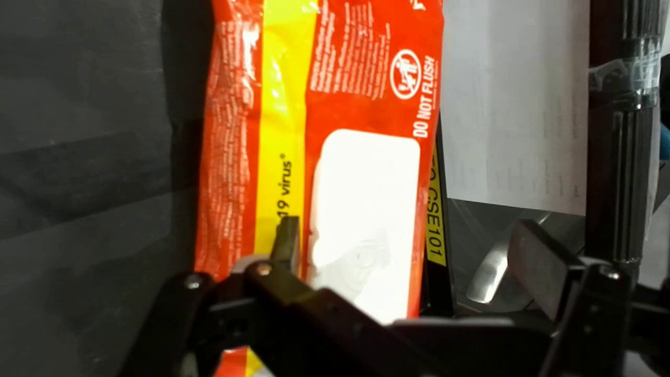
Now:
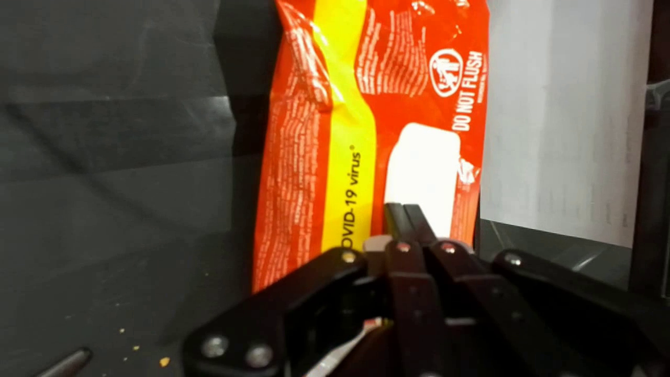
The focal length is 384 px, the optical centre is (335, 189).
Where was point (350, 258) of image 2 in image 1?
on the gripper
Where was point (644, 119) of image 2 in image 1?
[588, 99]
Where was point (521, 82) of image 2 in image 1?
[470, 66]
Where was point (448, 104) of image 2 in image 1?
[409, 108]
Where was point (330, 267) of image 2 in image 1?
on the gripper
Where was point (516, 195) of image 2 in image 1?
[475, 174]
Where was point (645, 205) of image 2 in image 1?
[594, 179]
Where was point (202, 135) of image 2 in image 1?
[164, 167]
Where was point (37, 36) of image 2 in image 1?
out of view
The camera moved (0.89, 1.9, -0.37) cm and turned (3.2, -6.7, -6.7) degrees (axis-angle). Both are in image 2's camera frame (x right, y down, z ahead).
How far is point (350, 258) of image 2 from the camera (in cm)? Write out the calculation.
Same point in image 1: it moves with the camera, so can't triangulate
Estimated depth ≈ 11.7 cm
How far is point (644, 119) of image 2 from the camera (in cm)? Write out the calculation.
Same point in image 1: (588, 99)
Lens distortion: small
Corrected for the turn = (588, 99) rotated by (-3.2, 6.7, 6.7) degrees = (664, 149)
Disparity in y = 149 − 119 = 30 px
Pixels from centre = 149 − 189 = -40 px
Depth = (focal length × move down − pixels from centre × move ahead) ÷ disparity = (384 × 1.9 − (-40) × (-0.37)) ÷ 30 = (729.6 − 14.8) ÷ 30 = 714.8 ÷ 30 = 23.8 cm
